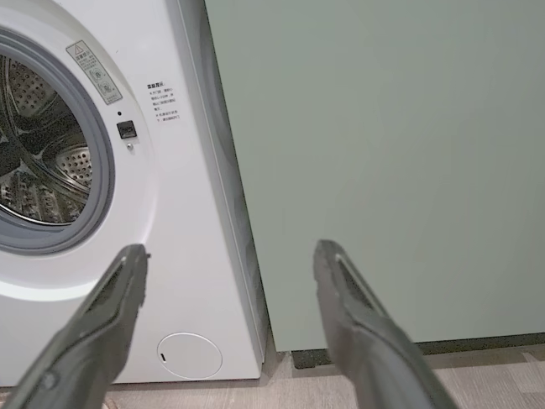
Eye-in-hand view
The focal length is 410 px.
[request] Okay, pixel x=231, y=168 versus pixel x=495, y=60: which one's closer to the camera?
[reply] pixel x=495, y=60
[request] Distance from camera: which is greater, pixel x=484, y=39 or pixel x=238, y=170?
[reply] pixel x=238, y=170
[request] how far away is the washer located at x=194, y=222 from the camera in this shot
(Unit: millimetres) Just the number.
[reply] 568
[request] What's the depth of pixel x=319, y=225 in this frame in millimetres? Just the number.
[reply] 576
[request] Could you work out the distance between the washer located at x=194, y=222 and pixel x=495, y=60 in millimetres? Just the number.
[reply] 415
